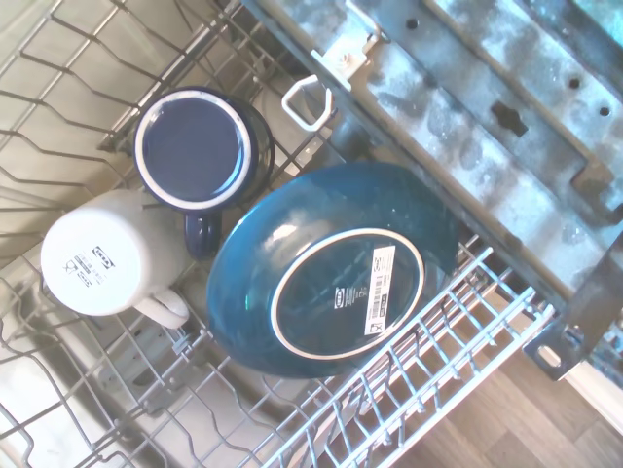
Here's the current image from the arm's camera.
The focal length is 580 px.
Seen from the camera, the dark blue mug @ 199,149 lies at a depth of 445mm.
The image puts the large dark blue bowl @ 332,266 at a depth of 406mm.
The distance between the lens and point 242,196 is 453mm.
The distance between the lens and point 233,343 is 426mm.
